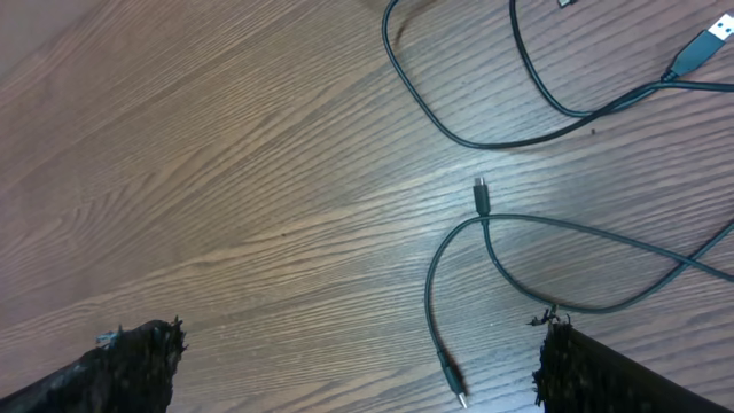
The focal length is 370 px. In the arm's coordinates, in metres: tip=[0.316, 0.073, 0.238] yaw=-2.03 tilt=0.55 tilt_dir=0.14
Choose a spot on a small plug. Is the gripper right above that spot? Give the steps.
Small plug: at (479, 185)
Where the gripper would land: (457, 249)
Offset right in the picture ≈ 0.019 m
Offset up in the picture ≈ 0.055 m
Picture right, in the arm's axes = (cos(yaw), sin(yaw)) = (cos(-2.03), sin(-2.03)) = (-0.443, -0.896)
Picture up, in the arm's axes = (-sin(yaw), cos(yaw)) = (0.896, -0.443)
Move = offset right · picture right + offset up · picture up = 0.019 · (-0.443, -0.896) + 0.055 · (0.896, -0.443) = (0.041, -0.041) m
New position = tip + move = (0.316, 0.073) + (0.041, -0.041) = (0.357, 0.032) m
Distance to move = √(0.041² + (-0.041)²) = 0.058 m
Lined up (within 0.02 m)? 0.058 ≥ 0.02, so no
